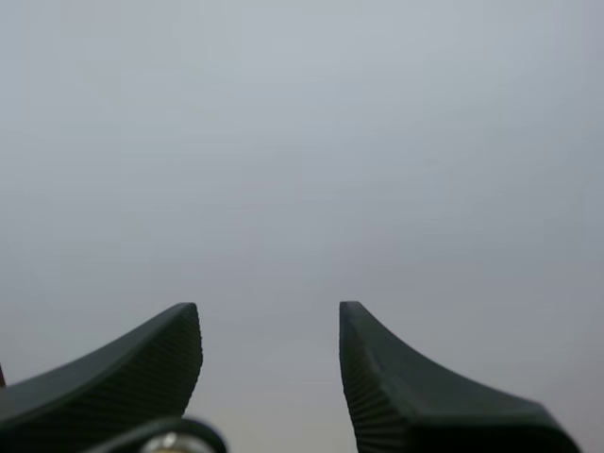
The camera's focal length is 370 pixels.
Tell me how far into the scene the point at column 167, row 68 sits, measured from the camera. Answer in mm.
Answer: 315
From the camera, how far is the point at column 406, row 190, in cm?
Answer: 30.8
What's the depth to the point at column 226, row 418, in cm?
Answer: 38.9
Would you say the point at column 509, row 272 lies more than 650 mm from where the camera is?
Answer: no
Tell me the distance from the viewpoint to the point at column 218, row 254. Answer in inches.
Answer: 13.6
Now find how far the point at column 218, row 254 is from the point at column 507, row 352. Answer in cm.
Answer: 27.8
